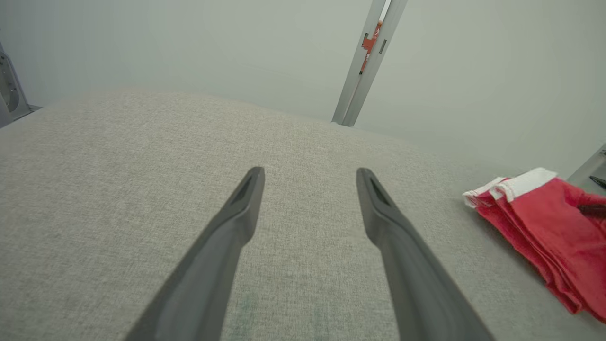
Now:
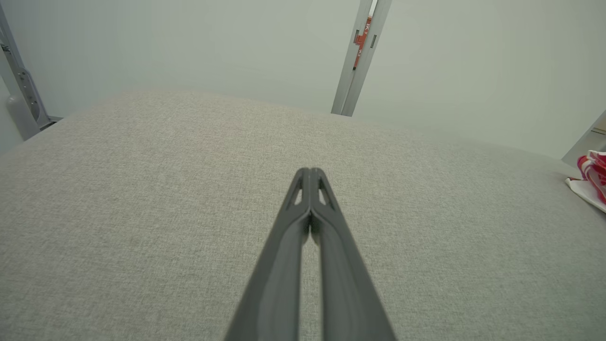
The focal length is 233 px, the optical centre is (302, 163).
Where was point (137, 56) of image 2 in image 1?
[126, 45]
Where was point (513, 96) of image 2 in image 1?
[524, 113]
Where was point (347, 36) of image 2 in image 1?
[356, 38]
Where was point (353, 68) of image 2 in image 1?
[359, 72]
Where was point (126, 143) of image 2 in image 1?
[86, 155]
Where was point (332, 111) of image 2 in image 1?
[334, 117]
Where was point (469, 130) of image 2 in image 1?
[475, 145]
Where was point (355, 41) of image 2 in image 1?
[363, 45]
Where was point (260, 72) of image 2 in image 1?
[259, 71]
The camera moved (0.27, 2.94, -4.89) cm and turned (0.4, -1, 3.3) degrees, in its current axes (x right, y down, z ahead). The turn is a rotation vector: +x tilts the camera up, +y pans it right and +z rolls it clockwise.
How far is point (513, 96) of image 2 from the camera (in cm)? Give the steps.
Same point in image 1: (524, 113)
Lens distortion: too large to triangulate
Estimated depth ≈ 76.1 cm
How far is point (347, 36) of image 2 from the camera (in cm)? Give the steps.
Same point in image 1: (356, 38)
Lens distortion: small
Corrected for the turn = (356, 38) rotated by (-0.4, 1, -3.3) degrees = (353, 37)
Disparity in x = 353 - 347 = 6 px, too small to triangulate
Estimated depth ≈ 65.5 cm
